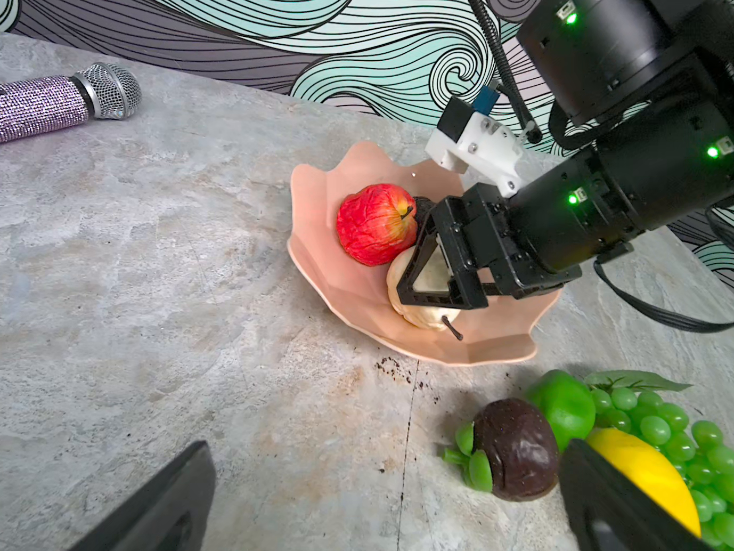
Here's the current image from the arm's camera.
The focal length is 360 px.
- If you use the lemon as a reference, is the fruit bowl at <349, 285> on the left or the right in the photo?
- Left.
- The lemon is the destination. Which way should the red apple be pushed: left or right?
- Right.
- Compared with the fruit bowl at <349, 285>, is the lemon down or up in the picture?
- Down.
- For moving the red apple to the lemon, state the direction in the image: up or down.
- Down.
